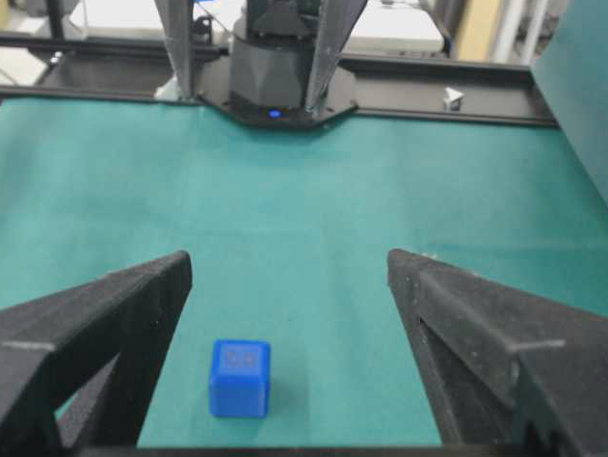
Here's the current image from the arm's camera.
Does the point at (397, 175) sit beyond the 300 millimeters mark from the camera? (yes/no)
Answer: Yes.
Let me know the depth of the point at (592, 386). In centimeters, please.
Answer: Roughly 8.0 centimeters.
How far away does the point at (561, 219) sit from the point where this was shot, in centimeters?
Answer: Roughly 65.1 centimeters.
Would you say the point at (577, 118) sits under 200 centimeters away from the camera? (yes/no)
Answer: Yes.
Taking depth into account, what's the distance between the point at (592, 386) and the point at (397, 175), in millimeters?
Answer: Roughly 611 millimeters.
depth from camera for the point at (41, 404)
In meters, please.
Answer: Roughly 0.087 meters.
